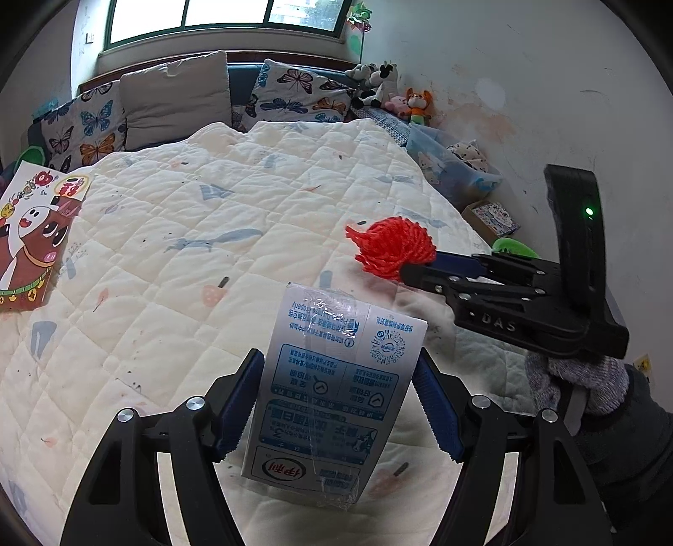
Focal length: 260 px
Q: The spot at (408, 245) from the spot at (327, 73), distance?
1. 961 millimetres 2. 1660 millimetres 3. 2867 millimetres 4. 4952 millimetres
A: 2
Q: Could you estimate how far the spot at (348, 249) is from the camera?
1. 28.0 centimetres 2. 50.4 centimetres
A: 1
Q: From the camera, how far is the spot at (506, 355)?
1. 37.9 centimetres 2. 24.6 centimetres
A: 2
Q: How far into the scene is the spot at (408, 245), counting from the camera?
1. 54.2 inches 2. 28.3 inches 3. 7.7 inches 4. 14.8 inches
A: 3
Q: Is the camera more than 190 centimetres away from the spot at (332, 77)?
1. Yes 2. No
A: 2
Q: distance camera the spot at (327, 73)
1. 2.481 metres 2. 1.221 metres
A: 2
